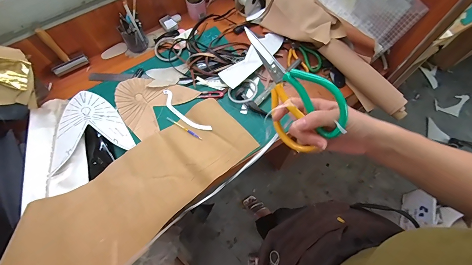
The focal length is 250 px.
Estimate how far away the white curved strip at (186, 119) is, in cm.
74.2
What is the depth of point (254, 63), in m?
0.775
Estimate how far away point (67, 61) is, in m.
0.728
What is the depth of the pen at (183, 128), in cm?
72.3
